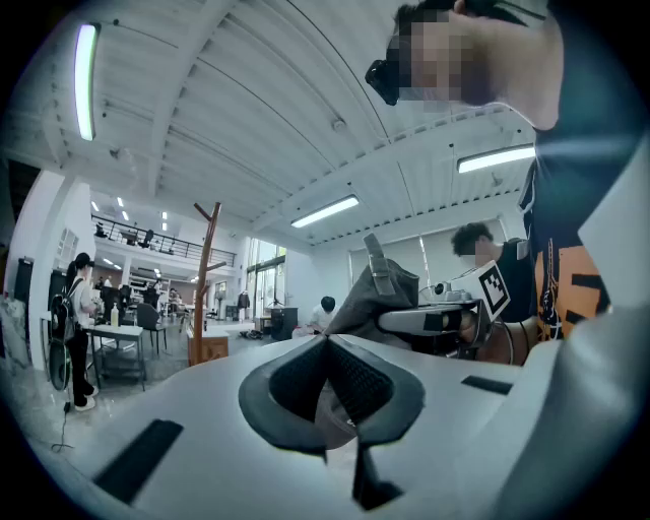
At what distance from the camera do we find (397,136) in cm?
136.3

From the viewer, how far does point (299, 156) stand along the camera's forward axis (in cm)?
165.5

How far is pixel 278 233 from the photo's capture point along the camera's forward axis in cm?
370.1

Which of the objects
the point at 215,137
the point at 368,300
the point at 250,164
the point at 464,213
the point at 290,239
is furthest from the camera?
the point at 290,239

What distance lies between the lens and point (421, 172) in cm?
183.0

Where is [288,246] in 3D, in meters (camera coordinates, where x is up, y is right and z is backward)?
(0.294, -1.003, -3.981)

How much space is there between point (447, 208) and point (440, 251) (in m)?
0.935

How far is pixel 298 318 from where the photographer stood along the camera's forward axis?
14.919ft

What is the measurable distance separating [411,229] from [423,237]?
326 mm

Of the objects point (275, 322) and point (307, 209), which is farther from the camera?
point (275, 322)

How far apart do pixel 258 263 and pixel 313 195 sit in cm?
393.8

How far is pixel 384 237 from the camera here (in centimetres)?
345.4

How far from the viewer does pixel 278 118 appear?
1153 mm

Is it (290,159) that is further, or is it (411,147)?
(290,159)

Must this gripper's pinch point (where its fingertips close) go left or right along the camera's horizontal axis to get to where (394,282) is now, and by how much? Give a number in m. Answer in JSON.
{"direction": "right", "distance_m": 0.070}

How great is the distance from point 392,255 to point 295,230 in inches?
95.13

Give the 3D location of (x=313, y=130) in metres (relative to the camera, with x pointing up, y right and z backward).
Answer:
(1.333, -0.140, -1.328)

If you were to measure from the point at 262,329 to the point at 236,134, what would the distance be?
15.957ft

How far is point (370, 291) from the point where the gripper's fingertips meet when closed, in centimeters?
7.0

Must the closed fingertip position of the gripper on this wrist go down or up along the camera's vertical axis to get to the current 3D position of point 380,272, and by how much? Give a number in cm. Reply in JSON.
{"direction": "up", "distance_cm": 3.6}

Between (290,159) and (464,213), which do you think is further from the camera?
(464,213)

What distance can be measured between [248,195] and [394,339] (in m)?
2.747

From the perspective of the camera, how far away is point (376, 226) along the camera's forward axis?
3559mm

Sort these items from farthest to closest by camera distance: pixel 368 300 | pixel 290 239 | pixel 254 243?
1. pixel 254 243
2. pixel 290 239
3. pixel 368 300

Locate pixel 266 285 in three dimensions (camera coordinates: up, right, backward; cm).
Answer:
(-104.2, -218.2, -528.5)

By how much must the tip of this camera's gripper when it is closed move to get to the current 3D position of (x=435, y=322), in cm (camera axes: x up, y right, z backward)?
(-2.1, 11.6, -3.5)

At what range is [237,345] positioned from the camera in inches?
119.18
